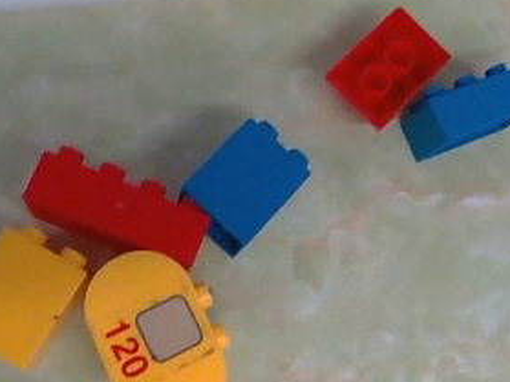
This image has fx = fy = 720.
<question>Compared with panning right, does panning the camera left carry less or more chance of the blue brick @ (448, 119) blocking the middle of the view?</question>
<answer>less</answer>
<question>To list the blue block @ (253, 174) after the blue brick @ (448, 119) when naming things across the image from one edge to the other, which edge, right or left, do you begin at?</question>
<answer>right</answer>
